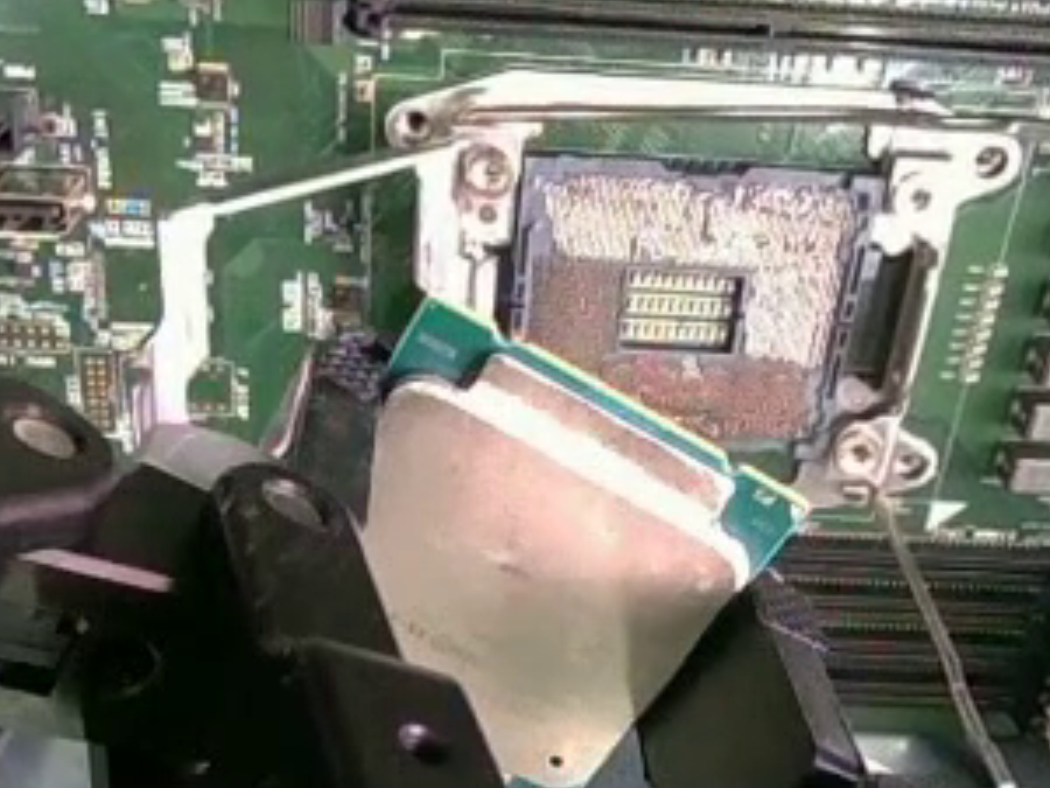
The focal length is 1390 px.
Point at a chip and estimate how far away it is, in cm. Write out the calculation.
Position in the image: (537, 541)
Edges: (376, 418), (672, 664)
Apparent span = sqrt((672 - 376)^2 + (664 - 418)^2) = 385 px
Real span: about 4.2 cm
Distance = focal length * real span / apparent span = 1390 * 4.2 / 385 = 15.2 cm
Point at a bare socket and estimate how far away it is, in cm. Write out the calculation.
Position in the image: (677, 306)
Edges: (410, 165), (931, 317)
Apparent span = sqrt((931 - 410)^2 + (317 - 165)^2) = 543 px
Real span: about 9.2 cm
Distance = focal length * real span / apparent span = 1390 * 9.2 / 543 = 23.6 cm
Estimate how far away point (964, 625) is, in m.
0.28
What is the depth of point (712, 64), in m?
0.22
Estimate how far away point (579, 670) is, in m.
0.15
